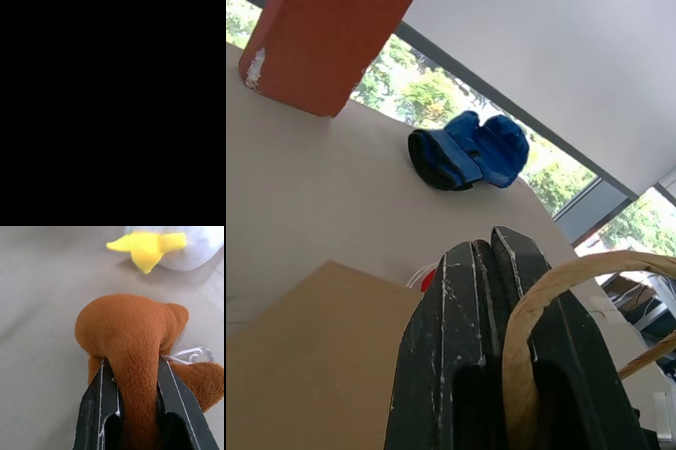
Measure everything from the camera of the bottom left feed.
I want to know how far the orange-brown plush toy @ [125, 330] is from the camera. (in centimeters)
7.1
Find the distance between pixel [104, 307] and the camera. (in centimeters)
7.9
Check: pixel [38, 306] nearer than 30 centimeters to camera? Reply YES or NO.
YES
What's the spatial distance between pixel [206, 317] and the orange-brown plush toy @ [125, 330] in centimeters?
10.8
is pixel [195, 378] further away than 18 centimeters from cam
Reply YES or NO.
NO
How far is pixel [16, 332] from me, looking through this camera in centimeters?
11.7
